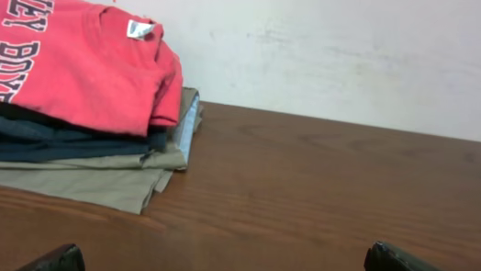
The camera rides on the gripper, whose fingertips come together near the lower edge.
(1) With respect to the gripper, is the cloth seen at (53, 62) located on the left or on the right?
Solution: left
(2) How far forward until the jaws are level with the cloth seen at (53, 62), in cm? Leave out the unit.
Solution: 27.1
